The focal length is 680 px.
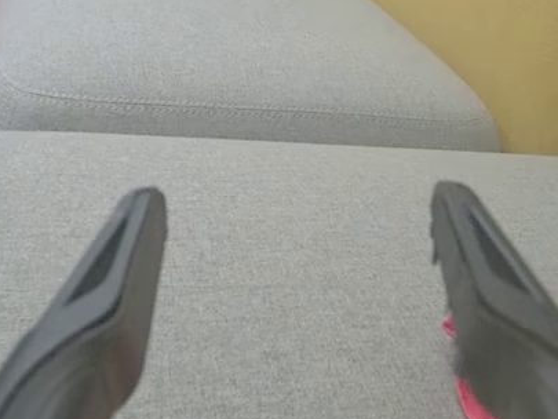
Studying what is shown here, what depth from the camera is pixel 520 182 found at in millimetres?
500

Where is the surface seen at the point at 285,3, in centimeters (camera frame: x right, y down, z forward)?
(0.9, -26.6, 85.0)

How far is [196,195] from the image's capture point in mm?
405

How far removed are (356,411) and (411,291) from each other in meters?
0.088

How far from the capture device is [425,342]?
1.051 feet

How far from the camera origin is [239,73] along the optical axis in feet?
2.200

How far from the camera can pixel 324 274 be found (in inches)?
13.88

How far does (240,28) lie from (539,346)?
0.709 meters

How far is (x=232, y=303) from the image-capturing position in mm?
324

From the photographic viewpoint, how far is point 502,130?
0.810m

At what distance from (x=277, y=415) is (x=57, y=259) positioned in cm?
13.4

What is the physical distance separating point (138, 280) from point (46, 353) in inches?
0.65

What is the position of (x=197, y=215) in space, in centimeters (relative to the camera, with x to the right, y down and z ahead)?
(-4.6, 0.3, 38.4)

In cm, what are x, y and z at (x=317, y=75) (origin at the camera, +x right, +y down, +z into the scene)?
(4.1, -14.2, 69.9)

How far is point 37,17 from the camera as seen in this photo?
28.38 inches

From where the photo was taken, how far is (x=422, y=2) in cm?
100.4

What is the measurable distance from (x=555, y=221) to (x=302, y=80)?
322 mm
